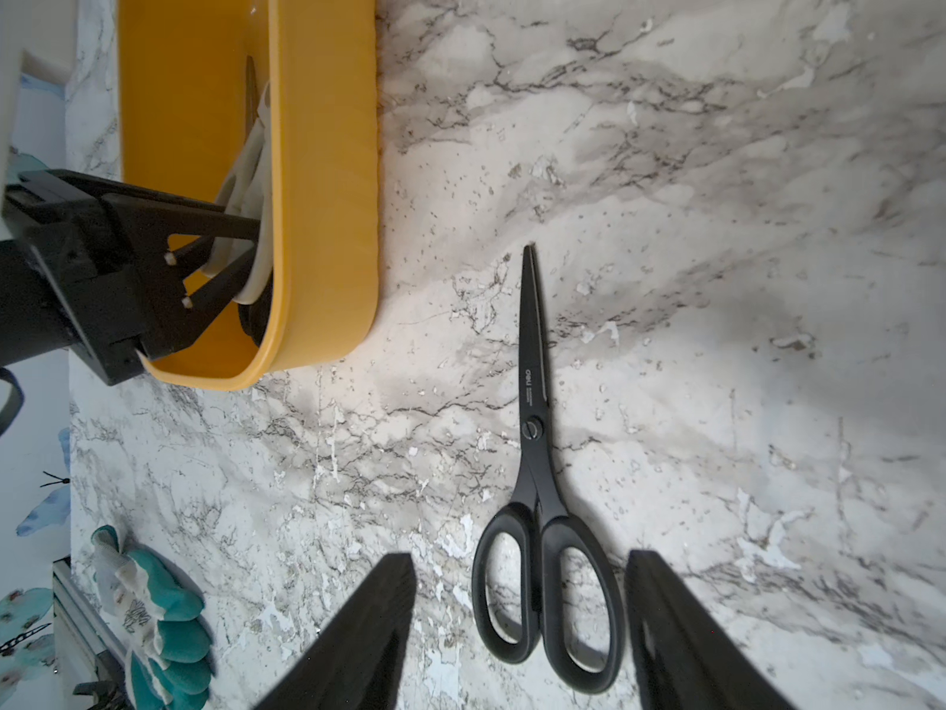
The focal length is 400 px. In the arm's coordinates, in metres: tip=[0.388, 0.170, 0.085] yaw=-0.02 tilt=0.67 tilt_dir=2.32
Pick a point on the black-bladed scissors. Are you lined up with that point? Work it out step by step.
Black-bladed scissors: pixel (554, 531)
Spot straight below the gripper: (603, 482)
Error right in the image ≈ -0.018 m
Error up in the image ≈ -0.020 m
Image right, in the arm's axes = (cos(yaw), sin(yaw)) = (cos(-0.02), sin(-0.02)) = (1.000, -0.020)
Image up, in the arm's axes = (-sin(yaw), cos(yaw)) = (0.020, 1.000)
Move = error right × image right + error up × image up = -0.018 × (1.000, -0.020) + (-0.020) × (0.020, 1.000) = (-0.018, -0.020) m
New position = tip + move = (0.388, 0.170) + (-0.018, -0.020) = (0.370, 0.150) m
Length of the move = √((-0.018)² + (-0.020)²) = 0.027 m
Lined up (within 0.02 m)? 0.027 ≥ 0.02, so no
